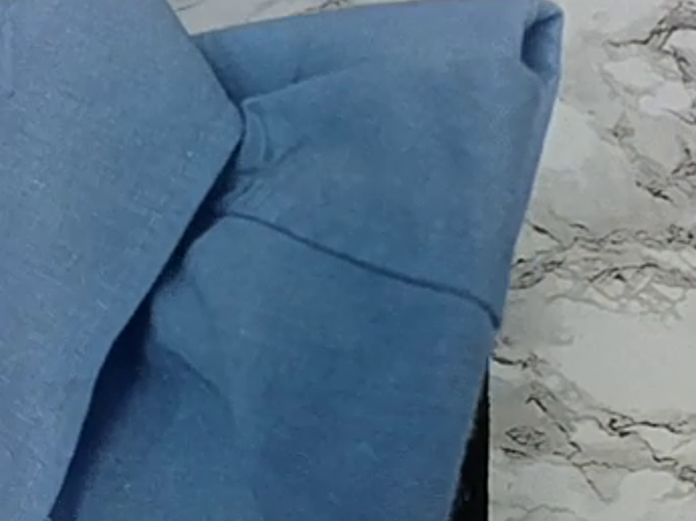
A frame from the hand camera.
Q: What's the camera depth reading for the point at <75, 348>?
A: approx. 108 millimetres
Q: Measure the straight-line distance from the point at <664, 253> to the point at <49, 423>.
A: approx. 232 millimetres
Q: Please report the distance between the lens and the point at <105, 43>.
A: approx. 120 millimetres
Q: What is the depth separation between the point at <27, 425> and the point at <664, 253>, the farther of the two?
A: approx. 150 millimetres
